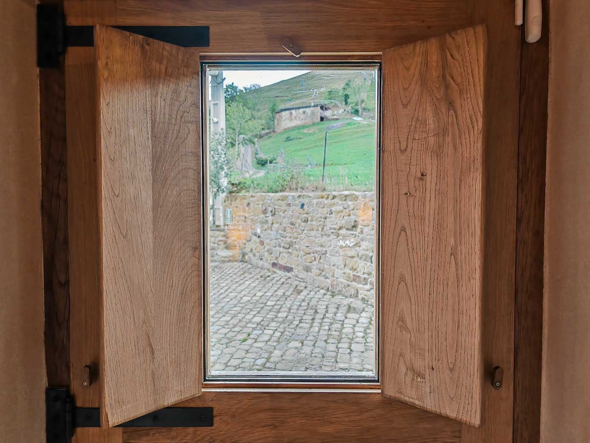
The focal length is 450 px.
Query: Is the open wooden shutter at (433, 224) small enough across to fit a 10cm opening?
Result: No.
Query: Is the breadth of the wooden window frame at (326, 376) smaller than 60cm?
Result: Yes.
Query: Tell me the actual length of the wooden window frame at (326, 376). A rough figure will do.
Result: About 67cm.
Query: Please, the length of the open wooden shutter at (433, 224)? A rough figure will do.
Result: About 68cm.
